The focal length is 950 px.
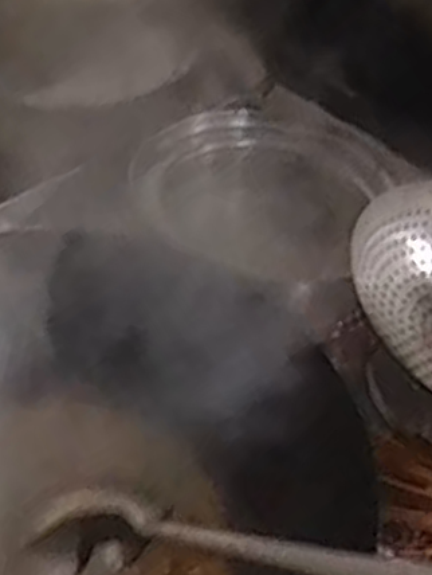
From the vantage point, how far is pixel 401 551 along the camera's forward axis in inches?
32.07

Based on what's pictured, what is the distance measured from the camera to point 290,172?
3.784 feet

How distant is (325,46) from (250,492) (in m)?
0.784

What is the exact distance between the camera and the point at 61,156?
1012 millimetres

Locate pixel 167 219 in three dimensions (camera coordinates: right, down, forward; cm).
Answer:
(-5.5, -7.5, 105.8)

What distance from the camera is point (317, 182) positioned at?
1153 millimetres

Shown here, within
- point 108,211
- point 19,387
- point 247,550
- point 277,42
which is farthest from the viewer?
point 277,42

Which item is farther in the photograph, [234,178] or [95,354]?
[234,178]

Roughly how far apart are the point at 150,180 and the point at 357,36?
0.415 metres

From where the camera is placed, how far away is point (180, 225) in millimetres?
1068

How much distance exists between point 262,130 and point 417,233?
261 millimetres

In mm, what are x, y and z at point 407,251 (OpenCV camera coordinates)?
(191, -36, 981)

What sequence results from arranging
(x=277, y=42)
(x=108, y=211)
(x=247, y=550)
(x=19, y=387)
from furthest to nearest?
(x=277, y=42)
(x=108, y=211)
(x=19, y=387)
(x=247, y=550)

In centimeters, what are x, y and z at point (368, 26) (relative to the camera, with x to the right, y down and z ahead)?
(20.0, -34.5, 127.7)

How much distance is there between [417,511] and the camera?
0.805 meters

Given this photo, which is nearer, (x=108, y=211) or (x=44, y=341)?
(x=44, y=341)

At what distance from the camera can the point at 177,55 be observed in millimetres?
1177

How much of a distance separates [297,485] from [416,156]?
75.9 centimetres

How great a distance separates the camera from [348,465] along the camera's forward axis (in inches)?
27.47

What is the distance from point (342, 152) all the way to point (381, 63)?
20.3 cm

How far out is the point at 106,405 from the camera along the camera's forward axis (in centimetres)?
71.1

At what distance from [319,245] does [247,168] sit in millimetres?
123

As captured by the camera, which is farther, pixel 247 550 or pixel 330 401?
pixel 330 401
